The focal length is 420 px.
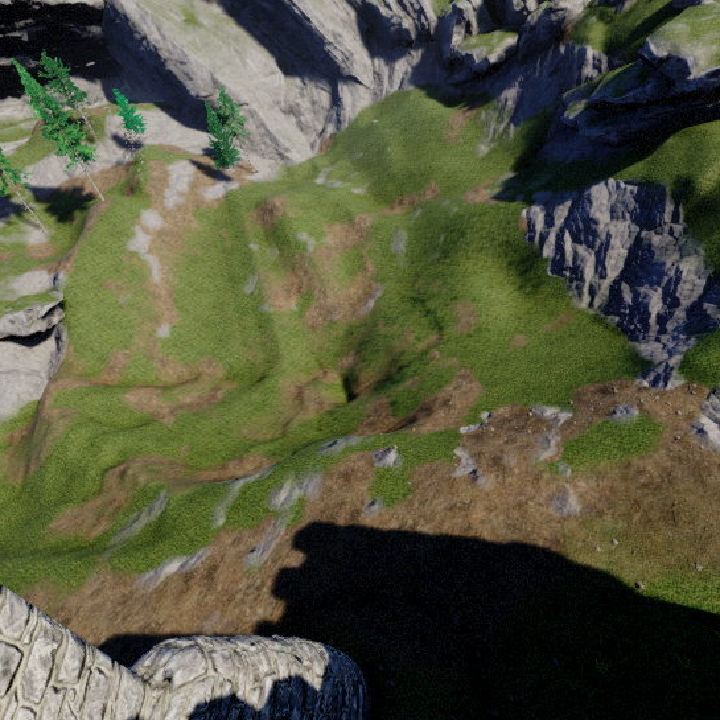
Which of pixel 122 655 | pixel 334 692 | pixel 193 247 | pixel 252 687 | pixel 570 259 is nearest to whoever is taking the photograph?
pixel 252 687

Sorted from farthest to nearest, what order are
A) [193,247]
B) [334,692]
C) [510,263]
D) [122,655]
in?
[193,247], [510,263], [122,655], [334,692]

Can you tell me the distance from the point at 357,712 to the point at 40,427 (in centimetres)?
3800

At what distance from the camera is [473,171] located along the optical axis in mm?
52866

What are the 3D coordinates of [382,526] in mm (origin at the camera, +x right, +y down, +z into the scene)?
(1156, 8626, 22205)

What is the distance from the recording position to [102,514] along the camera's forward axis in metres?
30.5

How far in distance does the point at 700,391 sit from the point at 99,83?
3801 inches

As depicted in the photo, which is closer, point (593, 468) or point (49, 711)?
point (49, 711)

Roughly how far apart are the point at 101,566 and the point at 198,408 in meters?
17.1

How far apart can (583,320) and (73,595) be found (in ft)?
131

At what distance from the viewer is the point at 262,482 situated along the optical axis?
1078 inches

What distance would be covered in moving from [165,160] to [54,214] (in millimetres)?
17717

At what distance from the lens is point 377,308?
4634 centimetres

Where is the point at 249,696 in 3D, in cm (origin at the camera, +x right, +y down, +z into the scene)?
(-259, 783, 999)

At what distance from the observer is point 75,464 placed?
3445 cm

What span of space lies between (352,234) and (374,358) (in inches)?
802

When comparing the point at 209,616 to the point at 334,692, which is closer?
the point at 334,692

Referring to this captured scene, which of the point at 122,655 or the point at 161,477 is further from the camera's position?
the point at 161,477

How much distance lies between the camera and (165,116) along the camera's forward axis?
69.1 m

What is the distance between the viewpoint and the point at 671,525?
707 inches

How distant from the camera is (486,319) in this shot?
3850cm

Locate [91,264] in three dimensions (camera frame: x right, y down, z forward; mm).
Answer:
(-32587, -11592, 50610)

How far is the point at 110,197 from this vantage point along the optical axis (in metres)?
57.0
